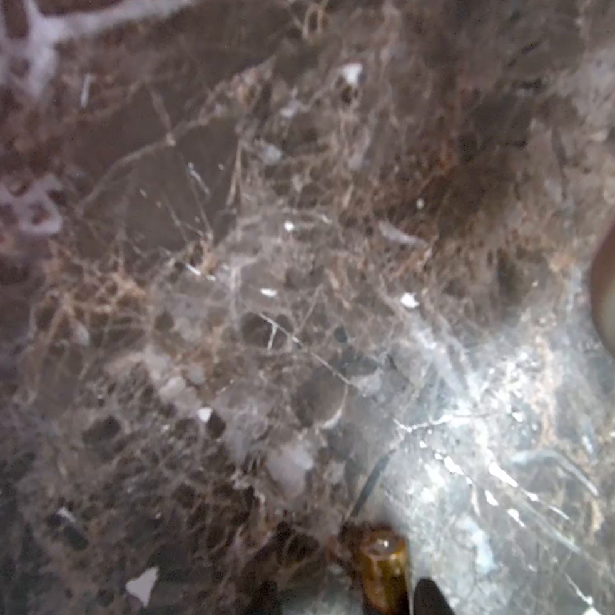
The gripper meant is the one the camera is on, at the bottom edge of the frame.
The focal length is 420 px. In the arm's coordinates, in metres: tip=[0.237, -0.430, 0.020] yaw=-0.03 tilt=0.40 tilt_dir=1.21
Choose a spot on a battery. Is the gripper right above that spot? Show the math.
Battery: pixel (383, 564)
Where the gripper would land: (337, 590)
Offset right in the picture: about 0.009 m
Offset up in the picture: about 0.009 m
Picture right, in the arm's axes = (cos(yaw), sin(yaw)) = (cos(-0.03), sin(-0.03)) = (1.000, -0.030)
Picture up, in the arm's axes = (-sin(yaw), cos(yaw)) = (0.030, 1.000)
Move = offset right * picture right + offset up * picture up = 0.009 * (1.000, -0.030) + 0.009 * (0.030, 1.000) = (0.009, 0.009) m
Goal = tip + move = (0.237, -0.430) + (0.009, 0.009) = (0.246, -0.421) m
Length of the move = sqrt(0.009^2 + 0.009^2) = 0.013 m
Lined up (within 0.02 m)? 0.013 < 0.02, so yes
